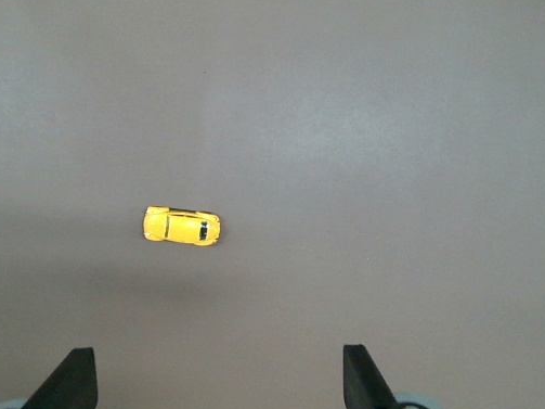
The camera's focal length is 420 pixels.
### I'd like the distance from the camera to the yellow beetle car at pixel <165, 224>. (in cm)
It's 55.9 centimetres away.

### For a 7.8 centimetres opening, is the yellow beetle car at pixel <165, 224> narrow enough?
yep

